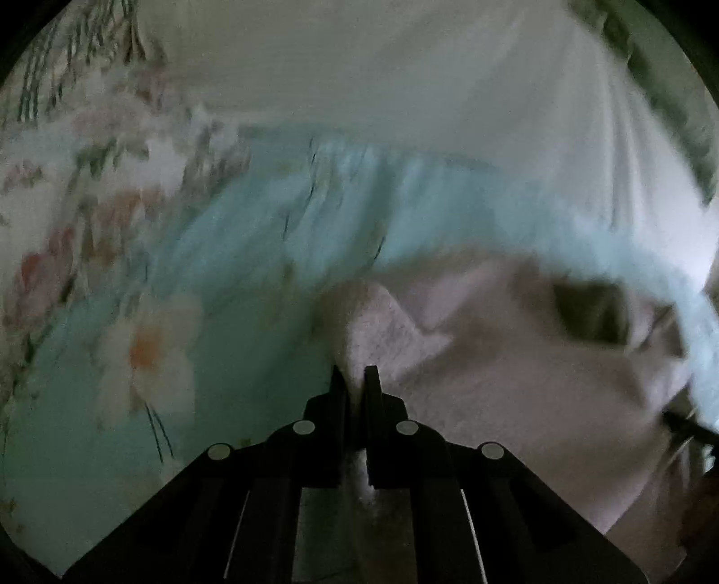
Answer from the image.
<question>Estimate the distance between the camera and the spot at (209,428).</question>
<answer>0.102 m.</answer>
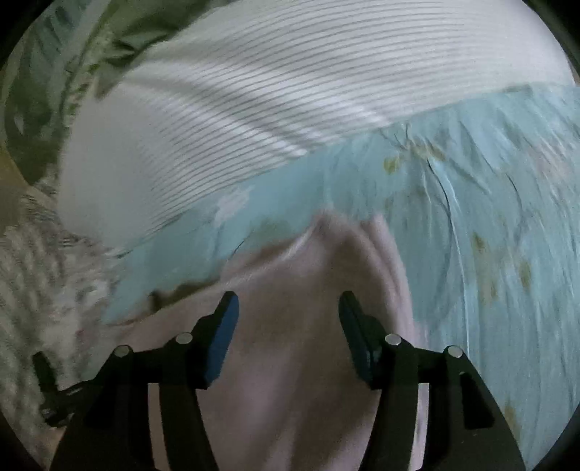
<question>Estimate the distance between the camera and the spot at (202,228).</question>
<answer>0.312 m.</answer>
